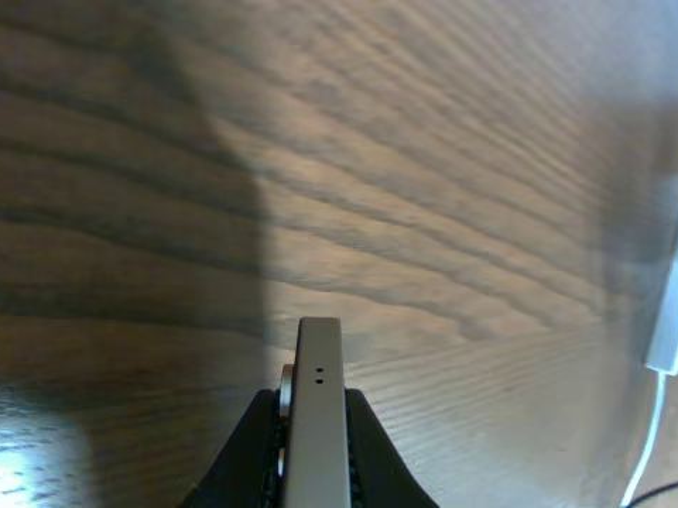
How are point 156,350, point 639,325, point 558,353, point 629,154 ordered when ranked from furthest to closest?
point 639,325 > point 629,154 > point 558,353 > point 156,350

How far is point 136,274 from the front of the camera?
0.307 ft

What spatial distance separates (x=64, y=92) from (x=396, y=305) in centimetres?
11.8

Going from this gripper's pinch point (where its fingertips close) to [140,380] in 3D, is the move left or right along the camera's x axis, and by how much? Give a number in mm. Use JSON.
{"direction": "left", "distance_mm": 37}

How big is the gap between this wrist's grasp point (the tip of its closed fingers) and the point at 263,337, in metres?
0.032

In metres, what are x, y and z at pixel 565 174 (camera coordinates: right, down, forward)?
(0.118, -0.042, 0.247)

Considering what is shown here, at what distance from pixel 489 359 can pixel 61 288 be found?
7.68 inches

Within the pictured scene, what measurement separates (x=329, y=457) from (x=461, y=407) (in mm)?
167

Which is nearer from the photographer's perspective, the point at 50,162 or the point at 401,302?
the point at 50,162

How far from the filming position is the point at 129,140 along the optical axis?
0.087 m

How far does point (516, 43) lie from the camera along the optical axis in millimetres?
184

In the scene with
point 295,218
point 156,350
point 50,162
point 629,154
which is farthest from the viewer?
point 629,154

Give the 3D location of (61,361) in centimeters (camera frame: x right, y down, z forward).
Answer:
(-5.4, 2.1, 8.6)

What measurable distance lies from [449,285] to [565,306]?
0.143 m

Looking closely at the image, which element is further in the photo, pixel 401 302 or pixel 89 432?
pixel 401 302

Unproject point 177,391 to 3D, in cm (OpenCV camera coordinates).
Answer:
(-3.8, 3.3, 10.6)

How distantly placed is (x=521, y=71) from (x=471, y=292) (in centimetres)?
9.4

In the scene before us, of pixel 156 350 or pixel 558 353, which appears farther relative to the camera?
pixel 558 353

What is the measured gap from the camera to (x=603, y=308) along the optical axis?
352mm

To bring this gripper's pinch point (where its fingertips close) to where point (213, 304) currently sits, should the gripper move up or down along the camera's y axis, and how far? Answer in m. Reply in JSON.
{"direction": "up", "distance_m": 0.022}

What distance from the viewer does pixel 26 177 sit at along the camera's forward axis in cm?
7.6

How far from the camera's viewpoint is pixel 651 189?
38.2cm

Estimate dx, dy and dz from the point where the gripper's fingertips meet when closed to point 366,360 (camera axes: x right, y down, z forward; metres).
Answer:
(0.016, 0.002, 0.062)

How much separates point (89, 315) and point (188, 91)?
5.0 centimetres

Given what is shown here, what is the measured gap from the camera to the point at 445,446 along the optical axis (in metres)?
0.212

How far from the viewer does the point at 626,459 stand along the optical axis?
0.553 metres

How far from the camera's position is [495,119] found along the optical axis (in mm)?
185
